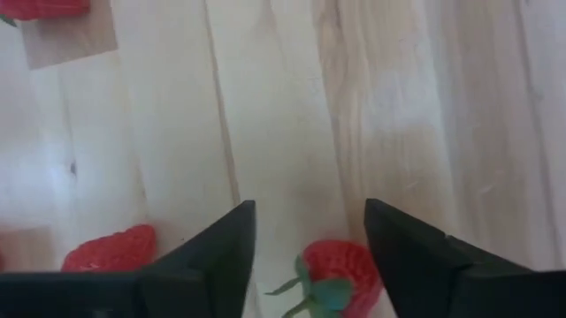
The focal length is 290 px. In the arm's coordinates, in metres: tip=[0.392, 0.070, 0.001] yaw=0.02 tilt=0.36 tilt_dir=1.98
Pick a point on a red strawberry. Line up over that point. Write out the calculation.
Red strawberry: pixel (120, 252)
Where the gripper would land: (313, 203)
Gap right in the image ≈ -0.074 m
Gap up in the image ≈ -0.019 m
Image right, in the arm's axes = (cos(yaw), sin(yaw)) = (cos(0.02), sin(0.02)) = (1.000, 0.020)
Image up, in the arm's axes = (-sin(yaw), cos(yaw)) = (-0.020, 1.000)
Move = gap right × image right + gap up × image up = -0.074 × (1.000, 0.020) + (-0.019) × (-0.020, 1.000) = (-0.074, -0.020) m
Goal = tip + move = (0.392, 0.070) + (-0.074, -0.020) = (0.318, 0.050) m
Length of the move = √((-0.074)² + (-0.020)²) = 0.077 m
Lined up before moving (within 0.02 m)? 0.077 ≥ 0.02, so no
